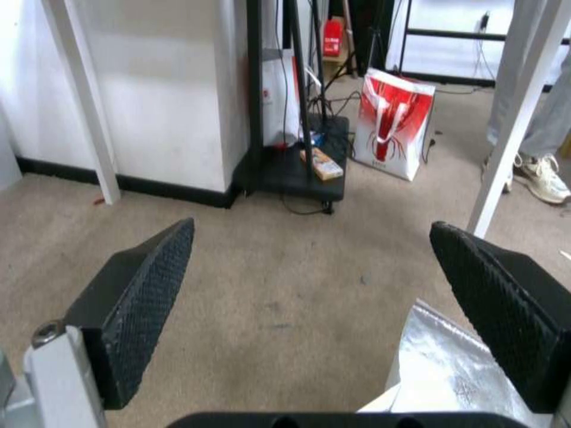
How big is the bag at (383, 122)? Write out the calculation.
True size ≈ 27.6 cm
Opposite edges: (359, 117), (424, 131)
Size in the image = sqrt((424 - 359)^2 + (131 - 117)^2) = 66 px
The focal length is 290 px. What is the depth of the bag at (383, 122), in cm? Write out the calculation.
Distance = focal length * true size / size in the image = 290 * 27.6 / 66 = 121.3 cm
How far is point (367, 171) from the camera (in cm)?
131.4
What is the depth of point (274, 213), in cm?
105.6
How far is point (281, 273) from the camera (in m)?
0.850
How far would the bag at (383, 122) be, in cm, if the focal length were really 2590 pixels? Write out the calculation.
Distance = focal length * true size / size in the image = 2590 * 27.6 / 66 = 1083.1 cm
